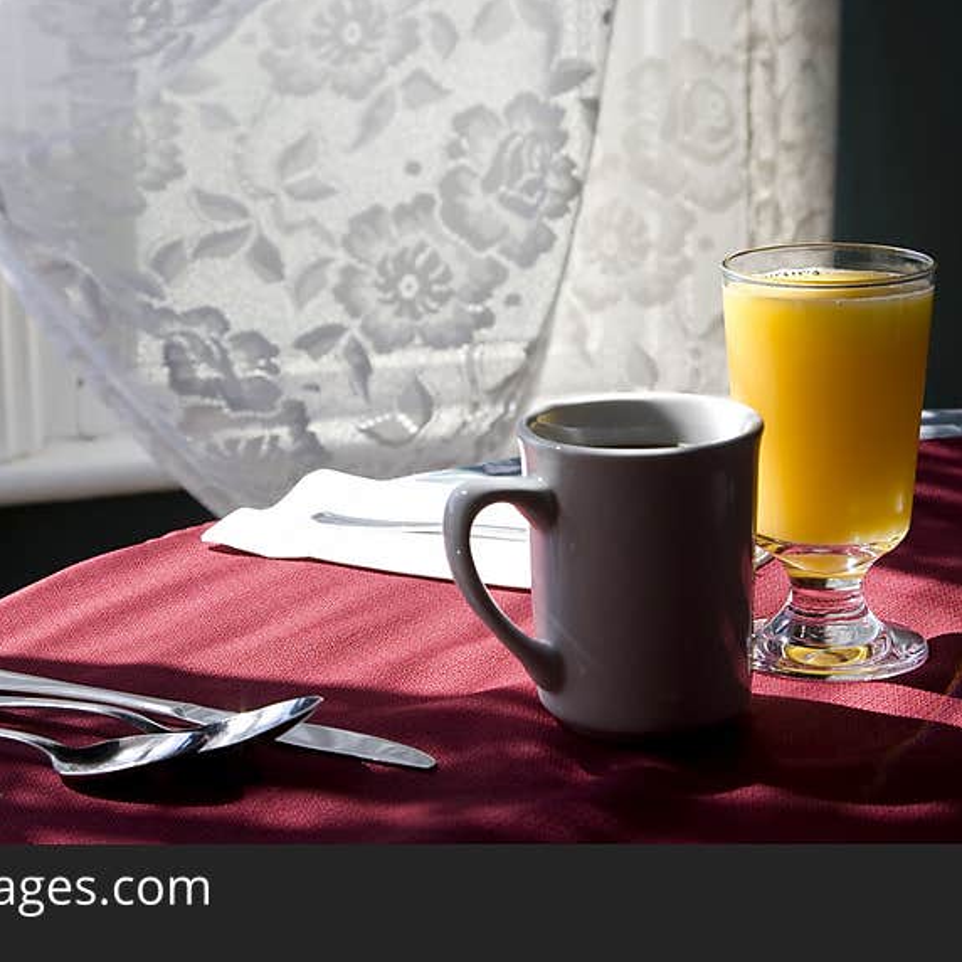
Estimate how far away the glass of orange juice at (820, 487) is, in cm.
71.9
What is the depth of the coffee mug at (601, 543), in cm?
63.4
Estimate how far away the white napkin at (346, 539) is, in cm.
90.7
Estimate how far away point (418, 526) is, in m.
0.903
